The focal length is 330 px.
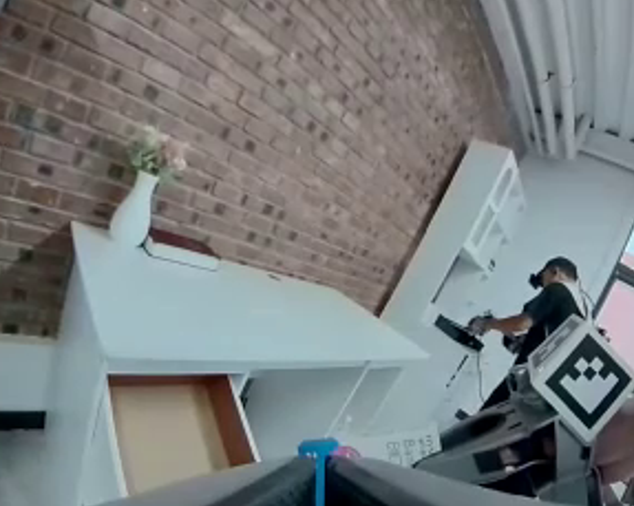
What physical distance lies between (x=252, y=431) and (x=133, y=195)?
1.194 m

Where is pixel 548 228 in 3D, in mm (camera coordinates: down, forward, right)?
(-314, 3105, 2442)

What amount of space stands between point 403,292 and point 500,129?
5.851 feet

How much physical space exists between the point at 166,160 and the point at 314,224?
33.35 inches

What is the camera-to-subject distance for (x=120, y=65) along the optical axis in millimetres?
827

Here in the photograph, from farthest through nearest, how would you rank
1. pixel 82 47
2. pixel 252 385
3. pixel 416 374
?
pixel 416 374 → pixel 252 385 → pixel 82 47

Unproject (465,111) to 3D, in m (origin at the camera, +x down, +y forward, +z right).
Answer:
(-1.020, 2.179, 1.029)

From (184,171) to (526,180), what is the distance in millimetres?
3629

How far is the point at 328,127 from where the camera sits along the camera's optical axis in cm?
143.5

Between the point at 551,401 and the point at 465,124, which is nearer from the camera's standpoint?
the point at 551,401

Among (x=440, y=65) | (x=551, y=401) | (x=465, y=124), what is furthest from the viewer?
(x=465, y=124)

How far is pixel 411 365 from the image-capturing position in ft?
4.371

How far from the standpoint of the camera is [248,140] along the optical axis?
3.965ft

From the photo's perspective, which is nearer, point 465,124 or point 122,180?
point 122,180

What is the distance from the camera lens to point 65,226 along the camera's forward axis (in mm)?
883

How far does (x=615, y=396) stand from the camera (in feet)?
0.597

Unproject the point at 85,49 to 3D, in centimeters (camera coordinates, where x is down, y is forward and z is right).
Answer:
(-56.8, 74.6, -62.2)

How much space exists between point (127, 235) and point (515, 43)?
8.615ft

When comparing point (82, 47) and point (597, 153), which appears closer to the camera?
point (82, 47)

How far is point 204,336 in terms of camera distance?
0.661m

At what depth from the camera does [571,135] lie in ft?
8.499

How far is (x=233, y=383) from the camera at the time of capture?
748 mm

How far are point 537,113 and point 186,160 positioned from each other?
3.180 meters
